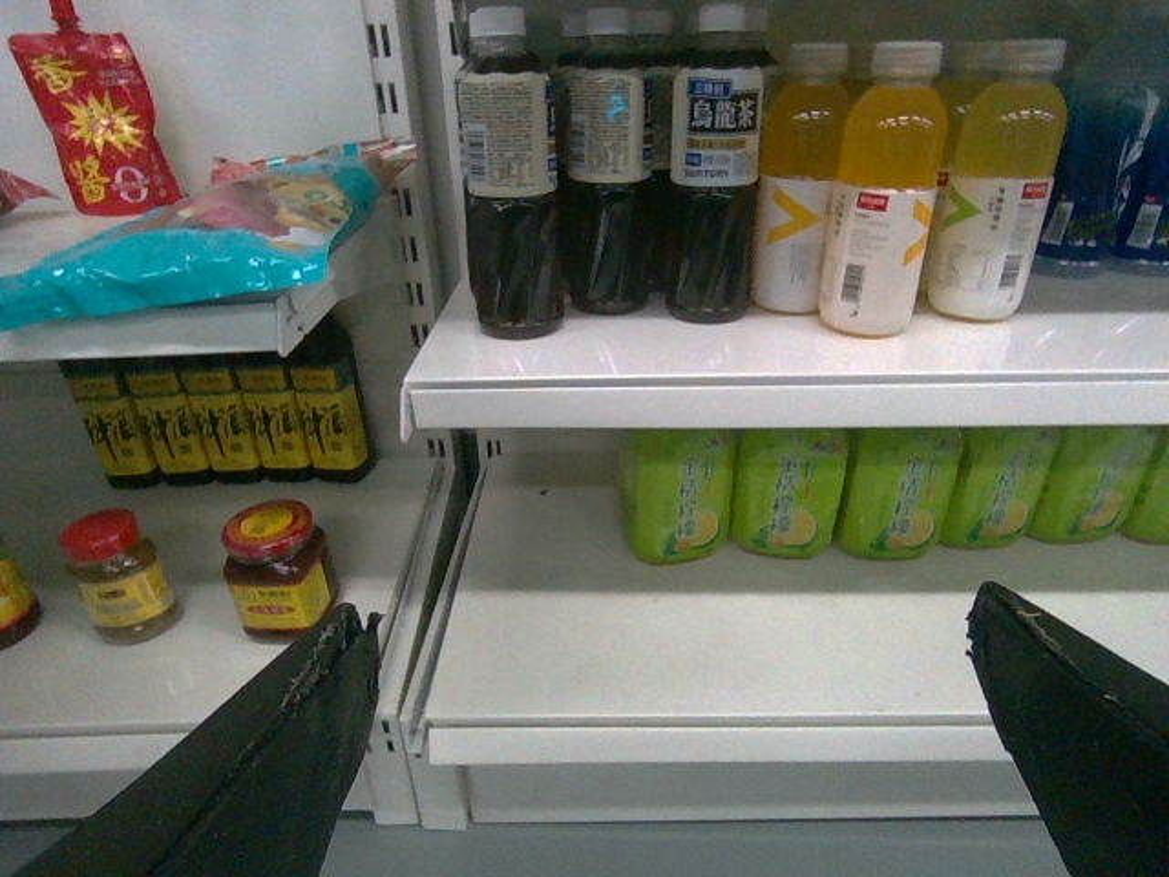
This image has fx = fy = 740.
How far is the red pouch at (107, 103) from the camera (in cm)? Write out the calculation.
True span ≈ 9.8 cm
Endpoints: (48, 128), (149, 86)
Span in the image = sqrt((149 - 48)^2 + (128 - 86)^2) = 109 px
Depth = focal length * true span / span in the image = 740 * 9.8 / 109 = 66.5 cm
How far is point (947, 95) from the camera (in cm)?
51.9
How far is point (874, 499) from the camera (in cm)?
68.5
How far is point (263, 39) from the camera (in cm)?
69.0
